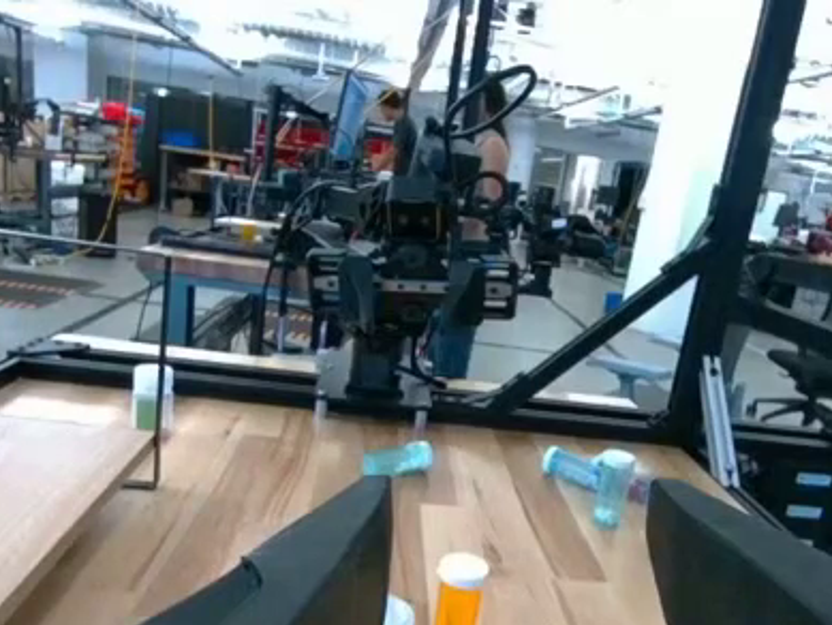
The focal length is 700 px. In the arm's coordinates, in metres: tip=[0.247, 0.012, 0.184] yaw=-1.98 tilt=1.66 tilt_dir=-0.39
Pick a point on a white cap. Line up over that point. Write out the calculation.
White cap: at (463, 570)
Going straight down, the gripper lands: below the image
Offset right in the image ≈ 0.003 m
Offset up in the image ≈ 0.228 m
Image right, in the arm's axes = (cos(yaw), sin(yaw)) = (cos(-1.98), sin(-1.98)) = (-0.398, -0.917)
Image up, in the arm's axes = (-sin(yaw), cos(yaw)) = (0.917, -0.398)
Move = offset right · image right + offset up · image up = 0.003 · (-0.398, -0.917) + 0.228 · (0.917, -0.398) = (0.208, -0.093) m
New position = tip + move = (0.247, 0.012) + (0.208, -0.093) = (0.455, -0.081) m
Distance to move = √(0.208² + (-0.093)²) = 0.228 m
Lined up before moving (within 0.02 m)? 0.228 ≥ 0.02, so no
